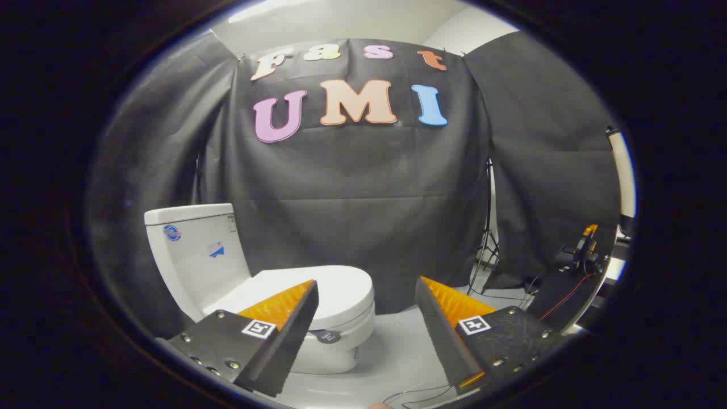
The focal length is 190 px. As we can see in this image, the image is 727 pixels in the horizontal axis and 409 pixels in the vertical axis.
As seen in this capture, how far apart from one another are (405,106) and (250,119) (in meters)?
0.82

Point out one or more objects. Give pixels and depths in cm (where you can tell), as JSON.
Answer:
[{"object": "pale floor", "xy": [397, 352]}, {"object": "bowl", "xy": [335, 346]}, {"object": "black cloth wall", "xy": [363, 216], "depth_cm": 81.1}]

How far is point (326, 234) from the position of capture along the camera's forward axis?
812mm

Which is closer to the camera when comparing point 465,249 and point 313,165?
point 313,165

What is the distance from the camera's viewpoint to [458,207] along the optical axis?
82.5 centimetres

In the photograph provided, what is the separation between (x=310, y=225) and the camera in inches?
31.77

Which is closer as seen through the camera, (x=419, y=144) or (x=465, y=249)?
(x=419, y=144)

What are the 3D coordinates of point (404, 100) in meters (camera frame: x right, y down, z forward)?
(0.180, -0.638, 0.758)

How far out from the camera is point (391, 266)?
0.84 m

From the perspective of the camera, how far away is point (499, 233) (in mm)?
842

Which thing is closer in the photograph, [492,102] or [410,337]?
[410,337]

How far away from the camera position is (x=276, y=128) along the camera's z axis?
0.75 metres

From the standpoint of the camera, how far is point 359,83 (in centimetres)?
72.8

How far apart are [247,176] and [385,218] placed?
711 mm

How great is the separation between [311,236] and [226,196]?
0.52 meters

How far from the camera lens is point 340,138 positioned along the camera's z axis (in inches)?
30.43

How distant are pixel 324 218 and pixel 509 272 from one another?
110.5 cm

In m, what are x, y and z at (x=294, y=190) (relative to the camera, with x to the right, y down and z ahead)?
(-0.334, -0.113, 0.789)
